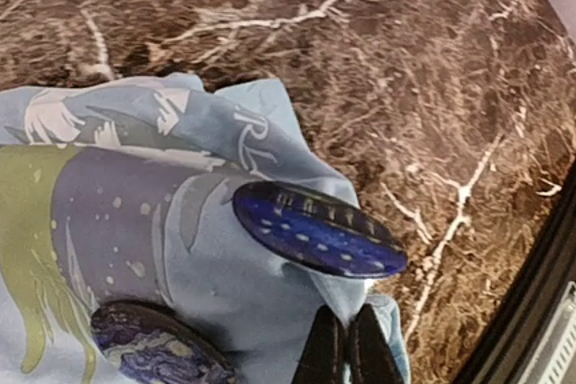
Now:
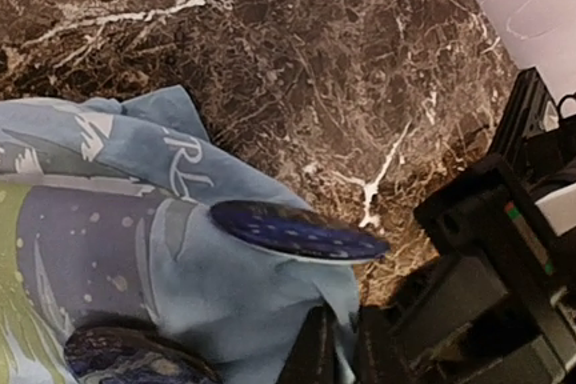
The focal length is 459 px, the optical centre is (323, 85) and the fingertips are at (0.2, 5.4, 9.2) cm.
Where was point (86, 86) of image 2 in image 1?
[220, 80]
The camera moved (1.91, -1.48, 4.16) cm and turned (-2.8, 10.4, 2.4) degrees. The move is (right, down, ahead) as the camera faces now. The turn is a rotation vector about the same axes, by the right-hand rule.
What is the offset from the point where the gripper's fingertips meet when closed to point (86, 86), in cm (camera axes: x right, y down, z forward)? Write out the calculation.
In image 1: (220, 80)
Lens distortion: too large to triangulate
Depth ≈ 26.7 cm
Right of the camera ≈ -15.2 cm
Down from the camera ≈ 0.0 cm
From the fingertips = (right, down, depth) - fingertips = (-15.2, 0.0, 26.7) - (0.2, 5.4, 9.2) = (-15.4, -5.4, 17.5) cm
Between the fingers? no
